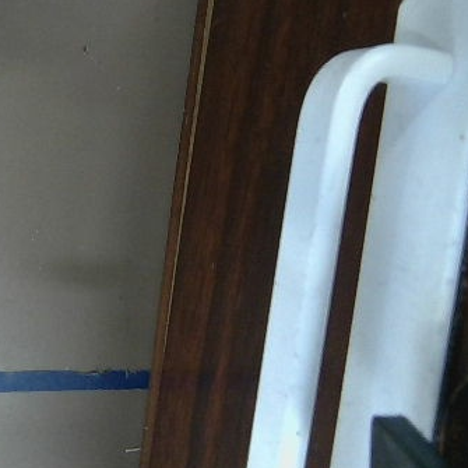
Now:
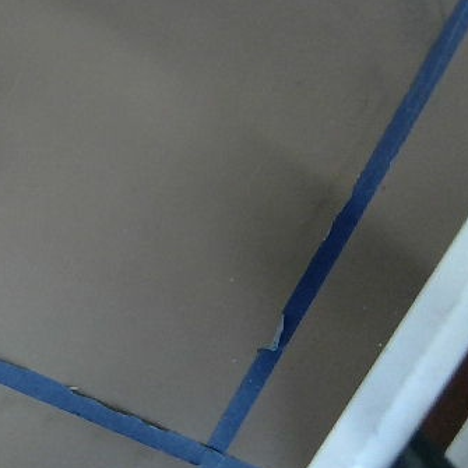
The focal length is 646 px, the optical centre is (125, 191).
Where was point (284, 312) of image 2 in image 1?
out of view
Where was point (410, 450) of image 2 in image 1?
on the gripper
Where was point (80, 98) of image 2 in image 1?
out of view
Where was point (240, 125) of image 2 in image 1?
out of view
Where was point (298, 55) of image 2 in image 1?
out of view
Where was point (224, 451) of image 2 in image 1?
out of view
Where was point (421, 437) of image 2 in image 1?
on the gripper
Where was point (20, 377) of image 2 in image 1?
out of view
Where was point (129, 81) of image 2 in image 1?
out of view
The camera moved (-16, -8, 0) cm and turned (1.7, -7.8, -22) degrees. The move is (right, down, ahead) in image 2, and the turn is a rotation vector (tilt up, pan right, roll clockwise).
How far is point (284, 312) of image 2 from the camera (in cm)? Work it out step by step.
Same point in image 1: out of view, so can't triangulate
Depth ≈ 27.2 cm
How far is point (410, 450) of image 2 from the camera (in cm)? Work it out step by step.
Same point in image 1: it moves with the camera, so can't triangulate
Depth ≈ 12.7 cm
